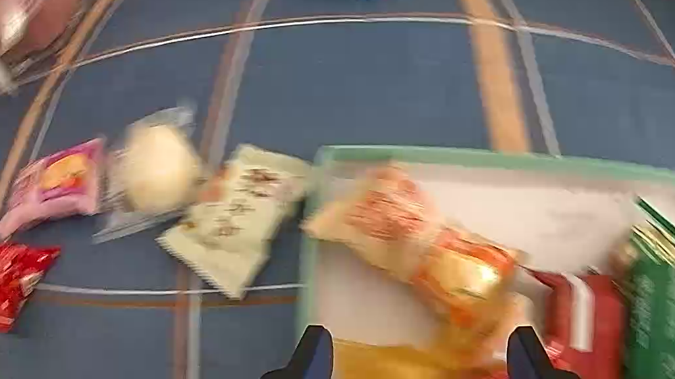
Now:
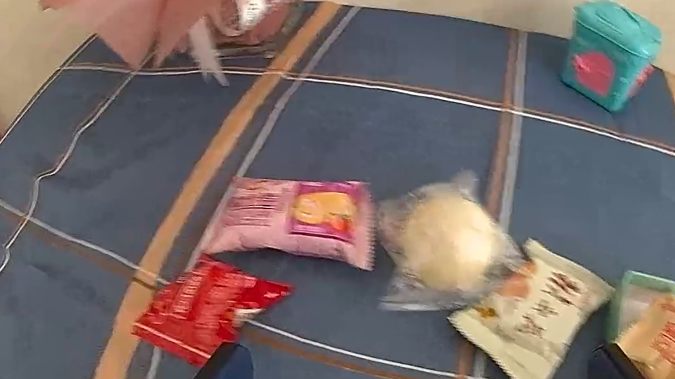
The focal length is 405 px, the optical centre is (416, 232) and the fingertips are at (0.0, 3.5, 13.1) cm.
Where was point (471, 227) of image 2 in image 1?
[155, 147]
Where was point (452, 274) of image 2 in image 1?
[139, 194]
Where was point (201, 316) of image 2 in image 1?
out of view
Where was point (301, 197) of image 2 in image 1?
[47, 168]
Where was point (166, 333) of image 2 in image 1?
out of view
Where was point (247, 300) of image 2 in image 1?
[26, 267]
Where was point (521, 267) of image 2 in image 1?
[219, 172]
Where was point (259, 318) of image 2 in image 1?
[42, 280]
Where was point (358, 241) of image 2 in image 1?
[91, 190]
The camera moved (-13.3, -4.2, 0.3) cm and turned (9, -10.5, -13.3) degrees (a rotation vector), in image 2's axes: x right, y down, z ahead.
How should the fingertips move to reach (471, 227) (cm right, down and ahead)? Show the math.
Same point in image 1: (155, 147)
Lens distortion: too large to triangulate
Depth by eye ≈ 22.1 cm
Right of the camera = (x - centre x) × depth / focal length = (471 - 416) × 22.1 / 405 = 3.0 cm
Down from the camera = (y - centre y) × depth / focal length = (227 - 232) × 22.1 / 405 = -0.3 cm
From the fingertips = (right, down, depth) - fingertips = (3.0, -0.3, 22.1) - (0.0, 3.5, 13.1) = (3.0, -3.8, 9.0) cm
Is that point where the fingertips would close? no
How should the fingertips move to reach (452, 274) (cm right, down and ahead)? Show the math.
Same point in image 1: (139, 194)
Lens distortion: too large to triangulate
Depth by eye ≈ 21.7 cm
Right of the camera = (x - centre x) × depth / focal length = (452 - 416) × 21.7 / 405 = 1.9 cm
Down from the camera = (y - centre y) × depth / focal length = (274 - 232) × 21.7 / 405 = 2.3 cm
From the fingertips = (right, down, depth) - fingertips = (1.9, 2.3, 21.7) - (0.0, 3.5, 13.1) = (1.9, -1.2, 8.6) cm
Is that point where the fingertips would close? no
